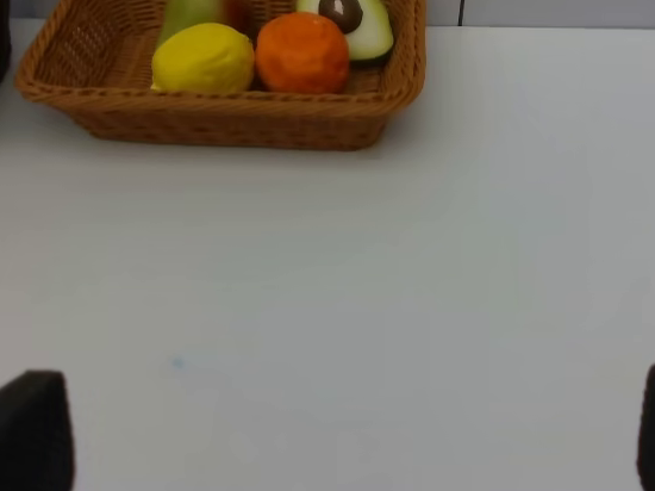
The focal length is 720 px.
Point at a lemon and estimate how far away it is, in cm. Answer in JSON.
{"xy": [209, 58], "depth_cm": 52.7}
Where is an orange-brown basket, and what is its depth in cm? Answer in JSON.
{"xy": [87, 67], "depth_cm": 59.4}
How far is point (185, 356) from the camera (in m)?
0.440
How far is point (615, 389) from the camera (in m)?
0.416
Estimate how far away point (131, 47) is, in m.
0.642
